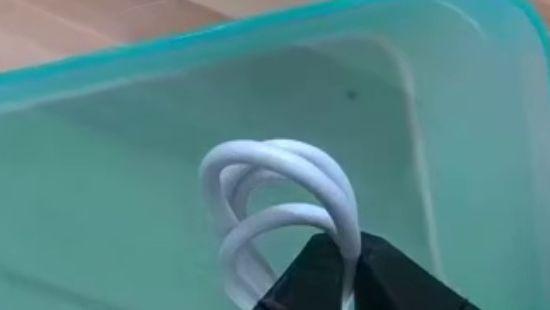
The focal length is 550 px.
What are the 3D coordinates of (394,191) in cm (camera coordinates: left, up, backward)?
(-3.7, -1.1, -16.9)

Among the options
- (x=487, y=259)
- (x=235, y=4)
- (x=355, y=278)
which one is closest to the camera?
(x=355, y=278)

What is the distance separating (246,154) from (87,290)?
9.3 cm

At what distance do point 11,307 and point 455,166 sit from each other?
0.142m

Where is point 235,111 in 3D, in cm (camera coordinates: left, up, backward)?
(1.1, 1.2, -16.1)

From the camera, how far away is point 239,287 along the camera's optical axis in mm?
113

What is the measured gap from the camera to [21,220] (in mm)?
165

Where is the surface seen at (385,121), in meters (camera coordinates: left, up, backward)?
(-0.033, 0.010, -0.164)

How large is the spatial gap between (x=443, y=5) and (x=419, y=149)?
0.138 feet

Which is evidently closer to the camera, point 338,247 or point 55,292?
point 338,247

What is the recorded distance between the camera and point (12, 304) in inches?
6.69

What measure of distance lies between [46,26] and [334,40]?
0.079 meters

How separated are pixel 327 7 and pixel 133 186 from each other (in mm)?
76

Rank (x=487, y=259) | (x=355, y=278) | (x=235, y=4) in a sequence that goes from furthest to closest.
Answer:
(x=487, y=259) > (x=235, y=4) > (x=355, y=278)

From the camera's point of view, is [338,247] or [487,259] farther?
[487,259]

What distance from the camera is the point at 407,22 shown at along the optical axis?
158 millimetres

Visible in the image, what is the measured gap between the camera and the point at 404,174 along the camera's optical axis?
0.168 meters

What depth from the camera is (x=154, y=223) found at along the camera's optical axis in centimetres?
16.7

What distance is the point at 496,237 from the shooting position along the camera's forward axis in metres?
0.174

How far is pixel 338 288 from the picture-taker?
3.16 inches

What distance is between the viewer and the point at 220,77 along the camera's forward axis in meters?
0.159

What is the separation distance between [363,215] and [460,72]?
0.052 m

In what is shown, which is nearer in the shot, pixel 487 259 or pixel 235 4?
pixel 235 4
